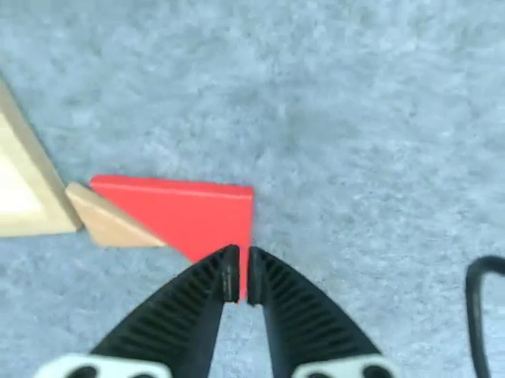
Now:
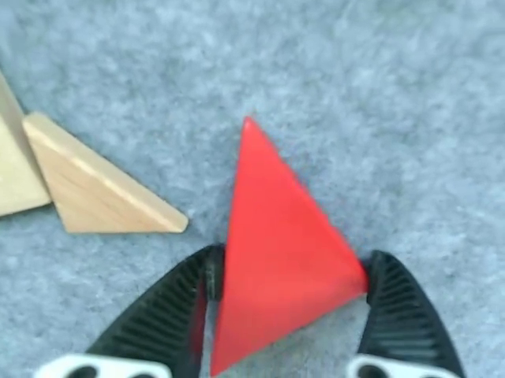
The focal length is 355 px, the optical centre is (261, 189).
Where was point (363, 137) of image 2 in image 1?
[265, 215]
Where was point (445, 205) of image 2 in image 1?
[315, 255]
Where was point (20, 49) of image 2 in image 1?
[62, 149]
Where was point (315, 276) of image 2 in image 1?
hidden
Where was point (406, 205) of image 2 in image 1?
[292, 253]
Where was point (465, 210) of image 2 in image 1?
[328, 259]
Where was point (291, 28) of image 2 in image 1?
[223, 159]
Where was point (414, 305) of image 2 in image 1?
on the gripper
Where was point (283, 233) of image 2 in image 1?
hidden
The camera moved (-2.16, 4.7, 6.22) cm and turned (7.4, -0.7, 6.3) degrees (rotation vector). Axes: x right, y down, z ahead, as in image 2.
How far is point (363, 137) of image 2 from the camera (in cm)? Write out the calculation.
In image 1: (265, 215)
Lens distortion: small
Corrected for the turn = (265, 215) rotated by (-7.4, 0.7, -6.3) degrees = (275, 261)
Parallax in y = 261 − 137 = 124 px
Pixels from centre = 261 − 189 = 72 px
Depth = (focal length × move down − pixels from centre × move ahead) / parallax = (355 × 4.7 − 72 × 6.22) / 124 = (1668.5 − 447.84) / 124 = 1220.66 / 124 = 9.8 cm
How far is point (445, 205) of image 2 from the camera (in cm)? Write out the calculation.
In image 1: (315, 255)
Lens distortion: small
Corrected for the turn = (315, 255) rotated by (-7.4, 0.7, -6.3) degrees = (331, 297)
Parallax in x = 331 − 445 = -114 px
Pixels from centre = 331 − 261 = 70 px
Depth = (focal length × move right − pixels from centre × move ahead) / parallax = (355 × (-2.16) − 70 × 6.22) / (-114) = (-766.8 − 435.4) / (-114) = -1202.2 / (-114) = 10.5 cm
